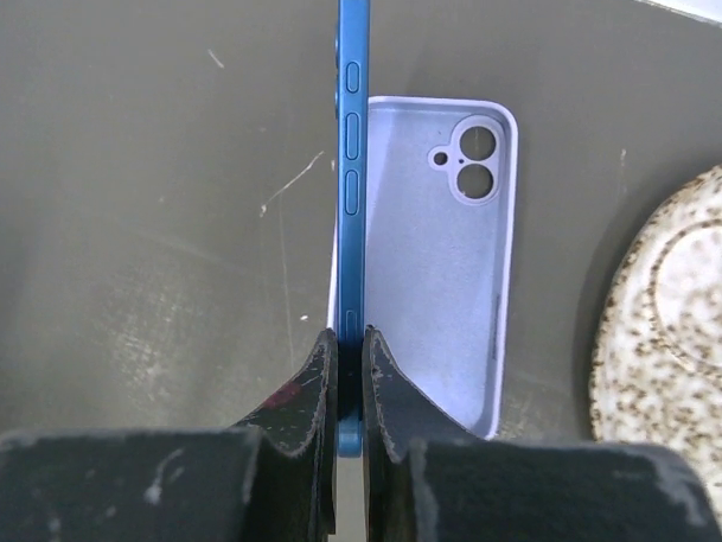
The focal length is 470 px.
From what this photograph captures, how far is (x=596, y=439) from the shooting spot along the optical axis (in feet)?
0.631

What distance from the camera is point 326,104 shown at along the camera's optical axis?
21.8cm

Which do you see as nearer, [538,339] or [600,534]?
[600,534]

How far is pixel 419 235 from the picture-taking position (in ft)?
0.683

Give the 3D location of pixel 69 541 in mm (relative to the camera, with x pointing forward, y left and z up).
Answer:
(30, 19, -18)

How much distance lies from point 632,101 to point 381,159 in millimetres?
119

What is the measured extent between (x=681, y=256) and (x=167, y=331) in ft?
0.757

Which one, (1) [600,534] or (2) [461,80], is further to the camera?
(2) [461,80]

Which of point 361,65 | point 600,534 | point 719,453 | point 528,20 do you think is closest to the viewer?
point 600,534

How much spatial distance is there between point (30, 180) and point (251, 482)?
249mm

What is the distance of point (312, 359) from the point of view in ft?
0.376

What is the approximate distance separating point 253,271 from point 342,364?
11.4 centimetres

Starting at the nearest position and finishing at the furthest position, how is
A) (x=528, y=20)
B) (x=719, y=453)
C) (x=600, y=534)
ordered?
(x=600, y=534) → (x=719, y=453) → (x=528, y=20)

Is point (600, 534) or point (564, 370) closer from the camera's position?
point (600, 534)

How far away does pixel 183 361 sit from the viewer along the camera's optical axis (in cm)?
21.2

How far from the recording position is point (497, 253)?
206mm

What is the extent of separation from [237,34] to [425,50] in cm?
9.0

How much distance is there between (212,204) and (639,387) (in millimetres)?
206

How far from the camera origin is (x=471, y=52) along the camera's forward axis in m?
0.217

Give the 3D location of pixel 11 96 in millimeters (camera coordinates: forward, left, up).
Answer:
(226, 169, 84)

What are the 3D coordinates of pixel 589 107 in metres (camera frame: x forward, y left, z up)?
(0.212, -0.105, 0.075)

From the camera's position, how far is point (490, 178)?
21.0cm

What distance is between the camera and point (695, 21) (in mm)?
213
